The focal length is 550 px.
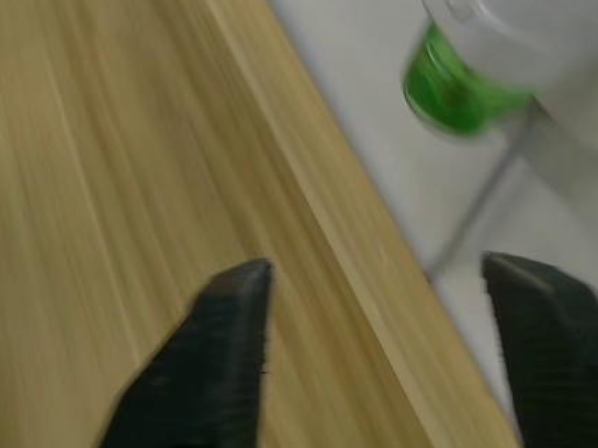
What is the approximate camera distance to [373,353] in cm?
32.1

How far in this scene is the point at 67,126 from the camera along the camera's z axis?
0.37m

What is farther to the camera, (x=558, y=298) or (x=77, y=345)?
(x=77, y=345)

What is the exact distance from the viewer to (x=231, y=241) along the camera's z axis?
345mm

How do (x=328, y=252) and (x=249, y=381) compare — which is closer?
(x=249, y=381)

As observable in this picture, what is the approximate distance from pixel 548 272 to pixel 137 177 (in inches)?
12.29

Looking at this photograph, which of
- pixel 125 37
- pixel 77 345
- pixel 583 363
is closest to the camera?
pixel 583 363

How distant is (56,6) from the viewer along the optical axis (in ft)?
1.38

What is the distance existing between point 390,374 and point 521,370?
243 millimetres

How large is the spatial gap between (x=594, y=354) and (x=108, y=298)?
287 mm

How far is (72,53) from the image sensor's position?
399 millimetres

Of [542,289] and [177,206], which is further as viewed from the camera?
[177,206]

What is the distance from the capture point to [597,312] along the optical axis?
7.1 centimetres

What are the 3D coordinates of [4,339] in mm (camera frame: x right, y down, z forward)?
(-153, 60, 293)

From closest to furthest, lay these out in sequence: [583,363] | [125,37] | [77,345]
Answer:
[583,363]
[77,345]
[125,37]

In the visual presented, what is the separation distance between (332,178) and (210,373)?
12.60 inches

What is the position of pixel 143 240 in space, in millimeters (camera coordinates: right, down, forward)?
(-93, 10, 336)

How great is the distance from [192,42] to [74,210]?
17.1 cm

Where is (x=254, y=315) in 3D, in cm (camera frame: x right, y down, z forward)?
(-0.7, 1.3, 8.1)

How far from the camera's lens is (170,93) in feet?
1.31

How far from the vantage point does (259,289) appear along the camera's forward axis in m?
0.09

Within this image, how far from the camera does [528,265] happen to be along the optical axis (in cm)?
8.8
